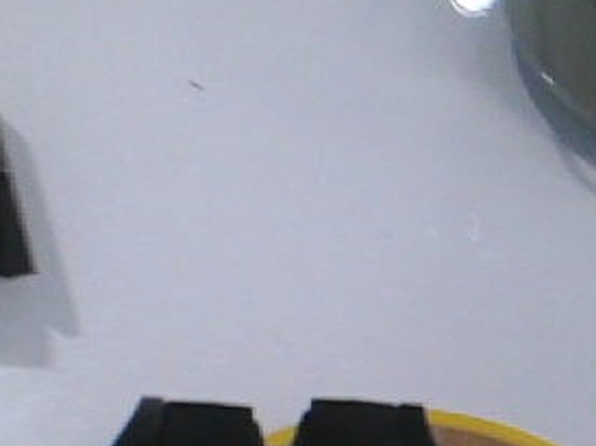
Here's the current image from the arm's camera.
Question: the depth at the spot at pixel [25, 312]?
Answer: 0.520 m

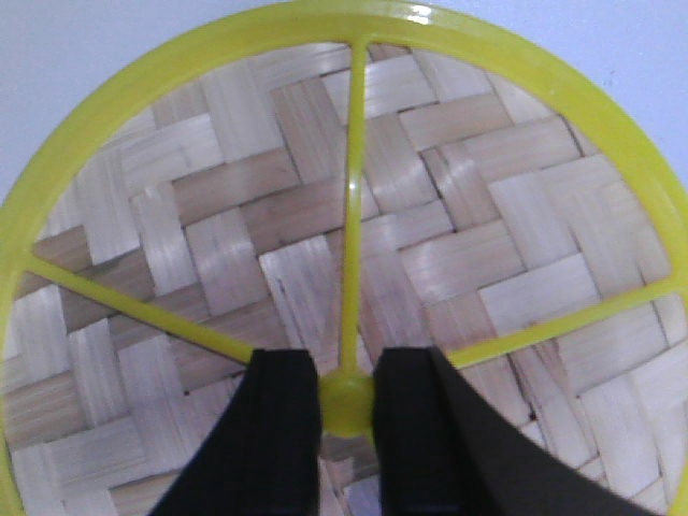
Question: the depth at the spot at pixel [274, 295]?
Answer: 0.133 m

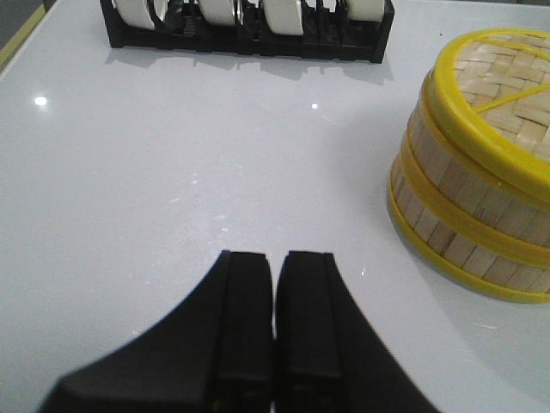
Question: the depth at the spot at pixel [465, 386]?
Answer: 0.325 m

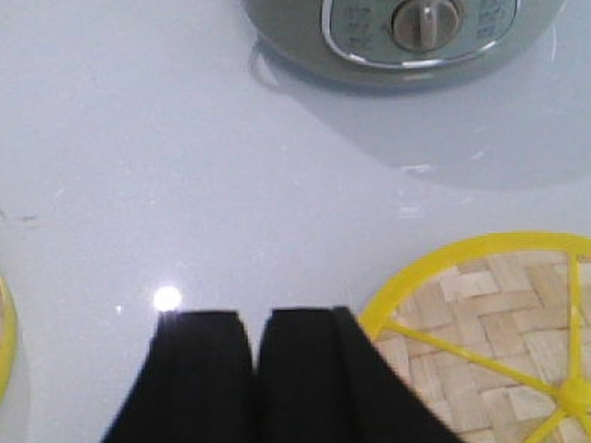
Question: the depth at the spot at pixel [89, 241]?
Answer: 0.478 m

